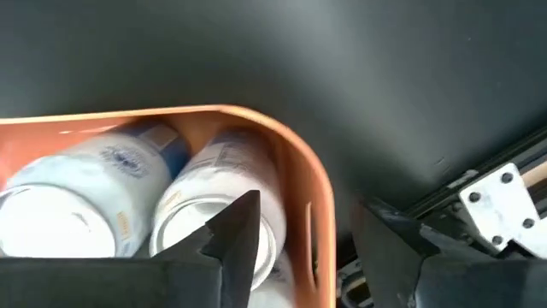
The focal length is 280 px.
Q: If a plan requires the can at column 63, row 206 to be left of the gripper in the camera view, is that requirement met?
A: yes
Q: If the camera were level and pointing due north, would the orange bin at column 35, row 137 be toward the west or east?
A: west
Q: Would it be wrong to say the gripper is to the right of the can at column 63, row 206 in the wrist camera image?
A: no
